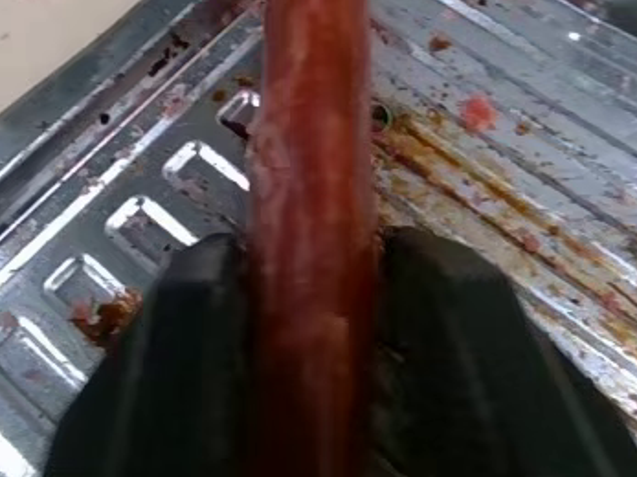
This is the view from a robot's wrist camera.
<question>Depth ordering question: the point at (243, 131) in front of the small red sausage at (312, 177) relative to the camera? Reply YES or NO.</question>
<answer>NO</answer>
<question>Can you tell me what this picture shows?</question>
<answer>A dark-fingered gripper is holding a reddish-brown sausage above a shiny metal tray that is stained and dotted with food bits.</answer>
<question>If I'm looking through this camera, how far away is the point at (21, 233)?</question>
<answer>11.2 cm</answer>
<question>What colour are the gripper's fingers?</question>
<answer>The gripper's fingers are black.</answer>
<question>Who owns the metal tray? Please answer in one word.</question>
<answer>Unknown</answer>
<question>what's the real distance the small red sausage at (312, 177) to the point at (505, 140)</question>
<answer>4.9 cm</answer>
